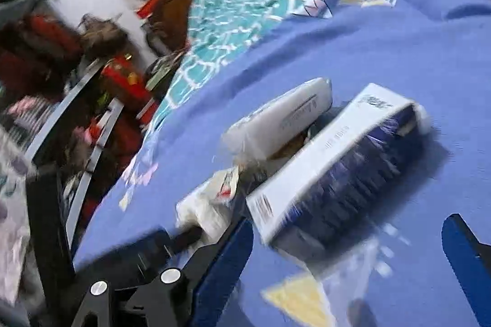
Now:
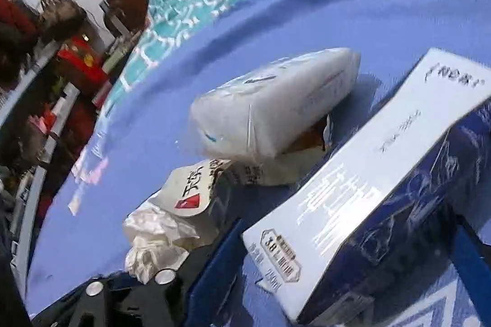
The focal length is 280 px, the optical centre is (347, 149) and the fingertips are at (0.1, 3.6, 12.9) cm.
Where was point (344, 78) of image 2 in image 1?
[317, 100]
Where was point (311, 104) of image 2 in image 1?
[291, 122]
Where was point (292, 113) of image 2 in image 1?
[276, 130]
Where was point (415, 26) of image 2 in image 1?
[394, 53]
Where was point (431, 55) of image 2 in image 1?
[368, 88]
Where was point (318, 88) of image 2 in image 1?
[294, 111]
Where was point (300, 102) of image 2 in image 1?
[281, 122]
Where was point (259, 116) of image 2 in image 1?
[250, 136]
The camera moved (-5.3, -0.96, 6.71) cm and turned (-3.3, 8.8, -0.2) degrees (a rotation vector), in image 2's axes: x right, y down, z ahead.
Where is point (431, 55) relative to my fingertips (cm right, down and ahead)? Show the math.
In image 1: (368, 88)
Lens distortion: small
Corrected for the turn = (368, 88) rotated by (3.3, -8.8, 0.2) degrees = (325, 71)
Disparity in x = 325 - 431 = -106 px
Pixels from centre = 325 - 347 = -22 px
Depth = (focal length * move right - pixels from centre * move ahead) / disparity = (280 * (-5.3) - (-22) * 6.71) / (-106) = (-1484 - (-147.62)) / (-106) = -1336.38 / (-106) = 12.6 cm
Right of the camera ~ 4.1 cm
Down from the camera ~ -4.5 cm
From the fingertips = (right, down, depth) - fingertips = (4.1, -4.5, 12.6) - (0.1, 3.6, 12.9) = (4.0, -8.1, -0.3) cm
Between the fingers? no
